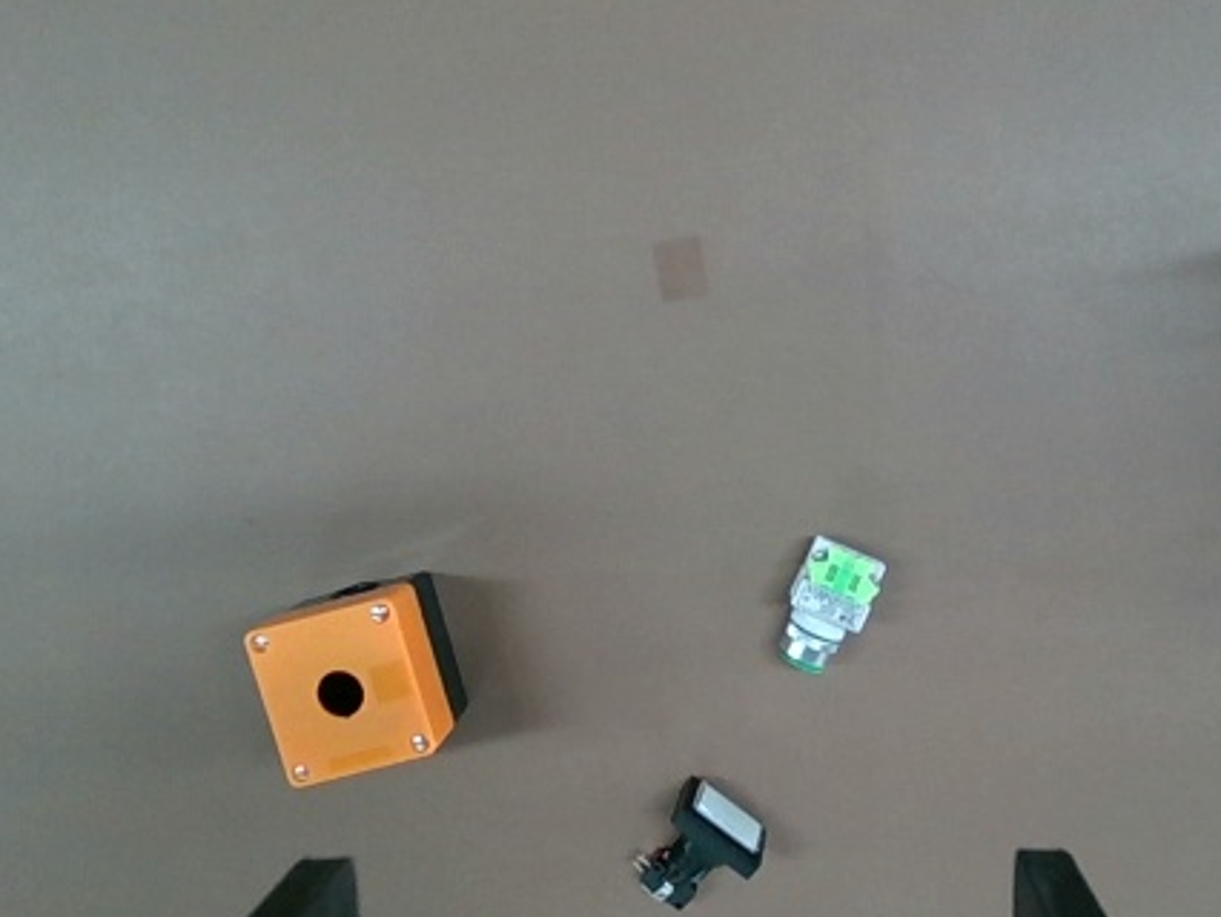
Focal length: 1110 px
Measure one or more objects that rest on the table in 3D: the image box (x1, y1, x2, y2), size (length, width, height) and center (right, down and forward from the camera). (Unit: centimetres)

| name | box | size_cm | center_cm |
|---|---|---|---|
| orange box | [244, 573, 467, 788] | [8.3, 8.2, 6.3] | [-11.5, 10.1, 55.9] |
| black electrical connector | [633, 777, 765, 908] | [6.4, 5.0, 3.0] | [4.3, 20.0, 56.8] |

